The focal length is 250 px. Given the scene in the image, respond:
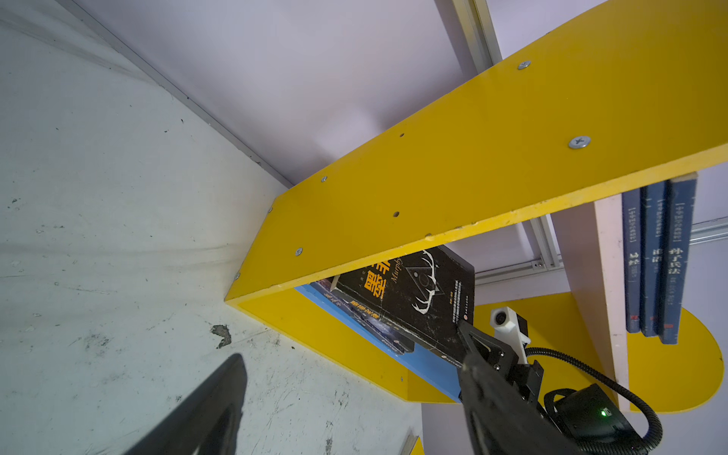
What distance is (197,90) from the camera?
0.415 meters

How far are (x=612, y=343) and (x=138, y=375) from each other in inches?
19.27

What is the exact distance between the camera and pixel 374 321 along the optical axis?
335 millimetres

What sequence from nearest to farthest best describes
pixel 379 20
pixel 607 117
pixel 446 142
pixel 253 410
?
1. pixel 607 117
2. pixel 446 142
3. pixel 379 20
4. pixel 253 410

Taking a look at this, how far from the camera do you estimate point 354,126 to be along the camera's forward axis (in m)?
0.443

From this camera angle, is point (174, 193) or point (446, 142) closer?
point (446, 142)

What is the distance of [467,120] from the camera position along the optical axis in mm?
250

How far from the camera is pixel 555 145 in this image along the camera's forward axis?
0.173 meters

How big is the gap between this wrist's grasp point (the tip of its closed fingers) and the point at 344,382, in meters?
0.457

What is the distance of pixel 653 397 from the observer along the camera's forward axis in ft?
1.288

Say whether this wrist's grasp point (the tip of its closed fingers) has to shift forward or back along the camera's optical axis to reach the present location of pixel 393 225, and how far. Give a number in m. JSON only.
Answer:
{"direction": "forward", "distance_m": 0.136}

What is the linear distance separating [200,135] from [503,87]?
0.414 m

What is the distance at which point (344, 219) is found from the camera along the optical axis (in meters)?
0.285

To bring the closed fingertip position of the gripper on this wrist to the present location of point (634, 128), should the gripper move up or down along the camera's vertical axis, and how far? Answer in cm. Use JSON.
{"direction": "up", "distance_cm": 10.2}

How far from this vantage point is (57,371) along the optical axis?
22.4 centimetres

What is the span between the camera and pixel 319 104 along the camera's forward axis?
16.42 inches

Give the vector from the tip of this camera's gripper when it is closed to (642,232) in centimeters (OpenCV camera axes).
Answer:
(18.2, -4.6, 6.8)

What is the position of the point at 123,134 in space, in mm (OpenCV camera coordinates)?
(-290, -104, 317)

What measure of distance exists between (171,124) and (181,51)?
0.332 feet

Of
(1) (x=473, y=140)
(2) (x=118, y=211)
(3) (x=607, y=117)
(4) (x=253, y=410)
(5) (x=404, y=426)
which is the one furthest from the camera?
(5) (x=404, y=426)

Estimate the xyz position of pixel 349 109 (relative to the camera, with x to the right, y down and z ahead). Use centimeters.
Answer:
(-1.3, -17.6, 41.9)

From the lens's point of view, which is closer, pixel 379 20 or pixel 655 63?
pixel 655 63

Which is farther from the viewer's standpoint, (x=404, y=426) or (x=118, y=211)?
(x=404, y=426)

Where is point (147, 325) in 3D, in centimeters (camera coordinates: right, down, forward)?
(-23.1, 10.5, 28.2)

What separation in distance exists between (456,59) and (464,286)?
303 millimetres

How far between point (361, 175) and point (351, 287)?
129mm

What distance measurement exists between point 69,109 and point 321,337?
0.440 meters
